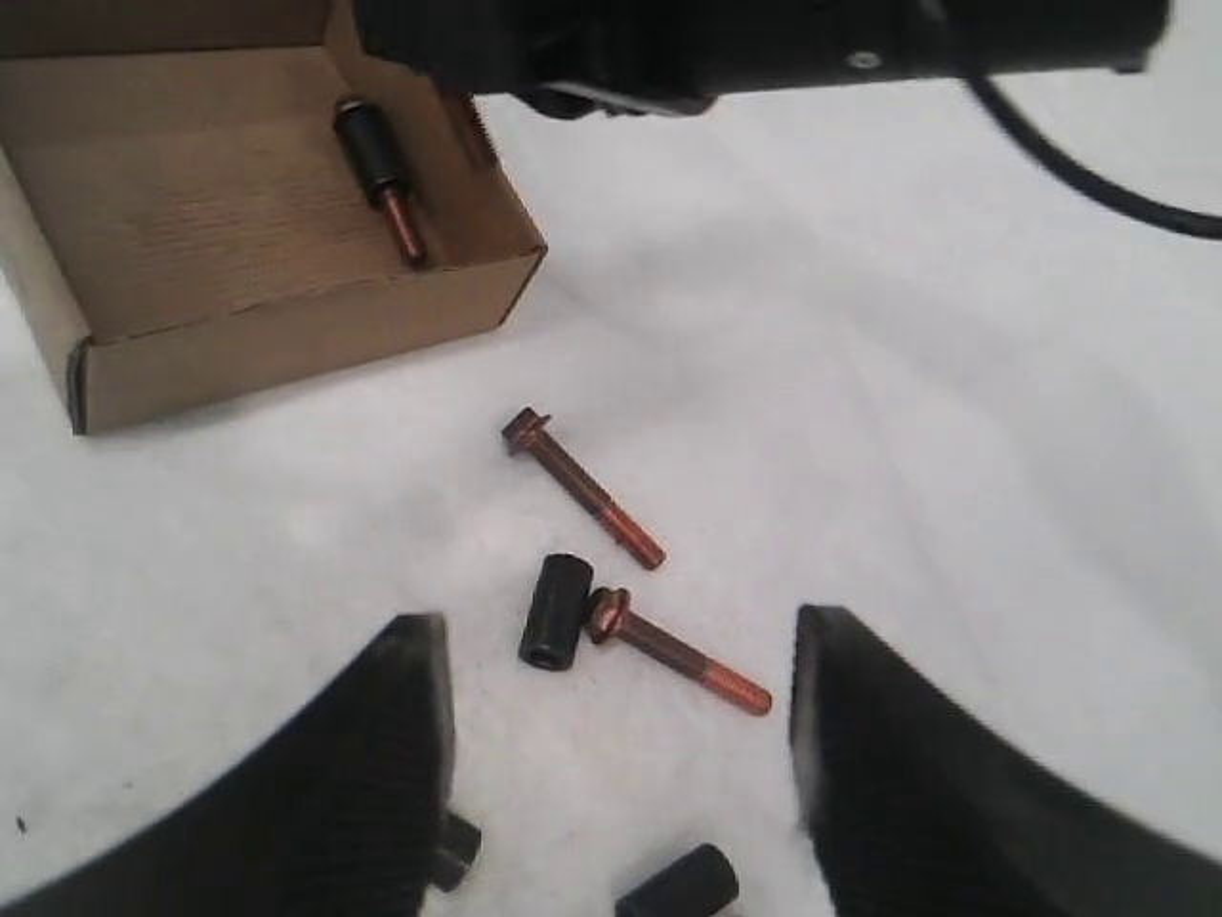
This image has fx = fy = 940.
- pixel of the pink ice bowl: not in frame
